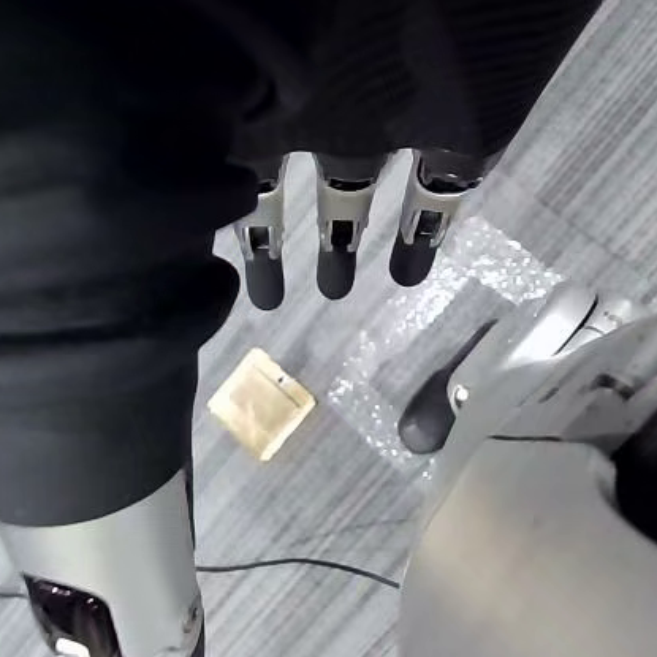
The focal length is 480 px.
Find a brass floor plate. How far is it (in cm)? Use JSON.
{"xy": [262, 402], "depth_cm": 65.4}
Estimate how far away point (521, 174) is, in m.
0.582
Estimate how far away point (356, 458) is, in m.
0.621
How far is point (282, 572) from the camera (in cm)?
65.5
